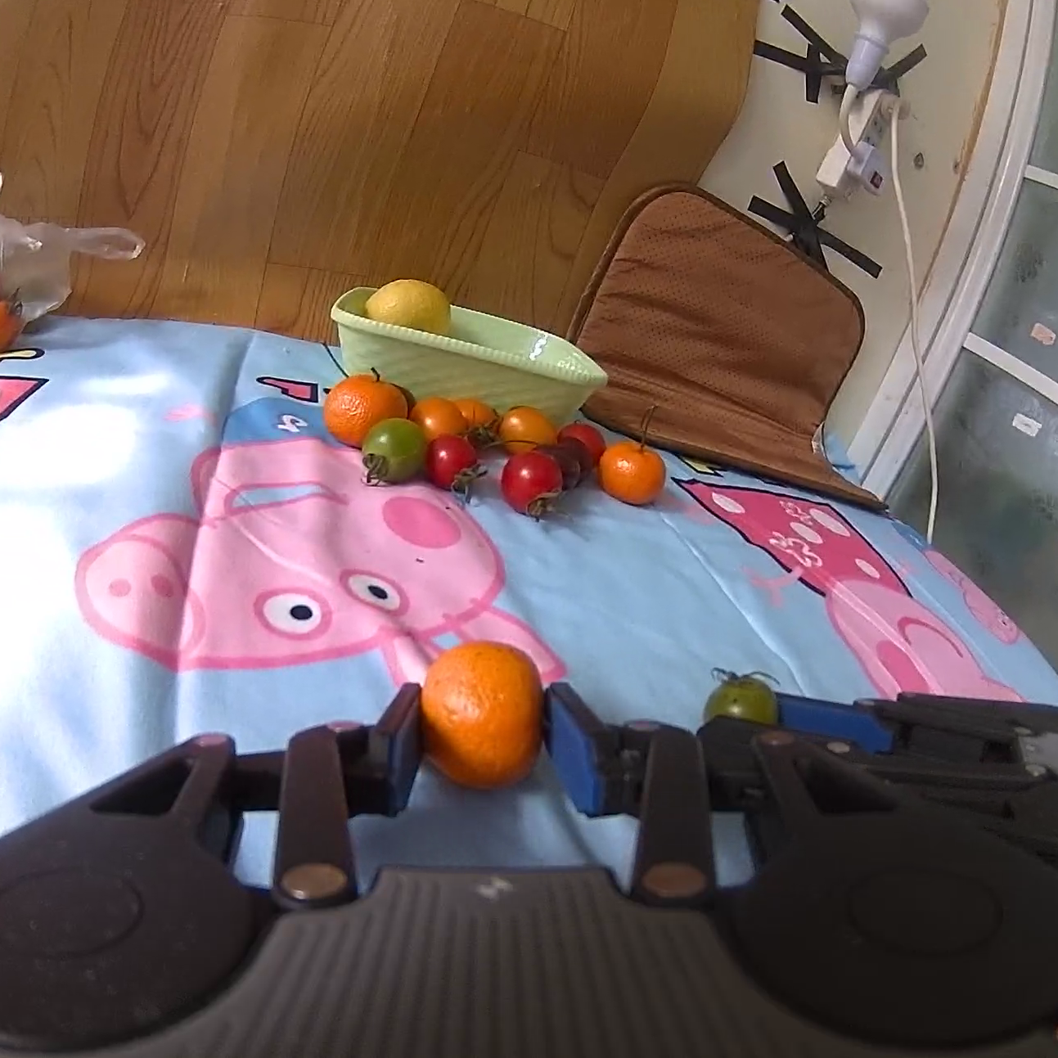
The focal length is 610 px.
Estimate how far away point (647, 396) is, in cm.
58.1
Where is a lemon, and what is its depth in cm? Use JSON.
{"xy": [407, 302], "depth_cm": 40.1}
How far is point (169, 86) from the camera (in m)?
0.319
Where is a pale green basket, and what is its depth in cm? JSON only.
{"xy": [499, 362], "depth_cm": 32.6}
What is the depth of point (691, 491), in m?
0.400
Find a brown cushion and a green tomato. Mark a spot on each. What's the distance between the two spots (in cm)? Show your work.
Brown cushion: at (708, 321), depth ≈ 55.8 cm
Green tomato: at (394, 446), depth ≈ 26.5 cm
Offset in the image plane ≈ 32.1 cm
Depth offset = 55.8 − 26.5 = 29.3 cm
Total distance = √(offset in the image plane² + depth offset²) = √(32.1² + 29.3²) = 43.5 cm
